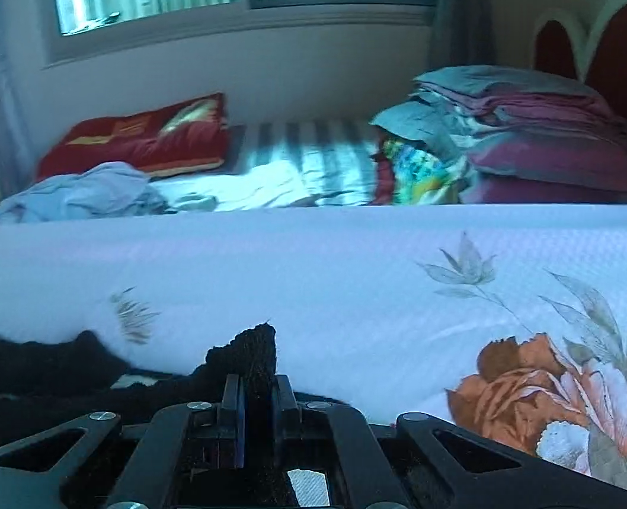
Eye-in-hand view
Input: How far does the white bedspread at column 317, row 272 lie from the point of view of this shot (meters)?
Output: 0.307 meters
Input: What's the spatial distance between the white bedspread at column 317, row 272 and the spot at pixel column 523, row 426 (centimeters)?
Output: 17.1 centimeters
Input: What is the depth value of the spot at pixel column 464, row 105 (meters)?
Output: 0.866 meters
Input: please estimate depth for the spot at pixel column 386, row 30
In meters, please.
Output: 1.512 meters
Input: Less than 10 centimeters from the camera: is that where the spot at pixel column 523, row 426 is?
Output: no
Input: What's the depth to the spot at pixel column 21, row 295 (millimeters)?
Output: 293 millimeters
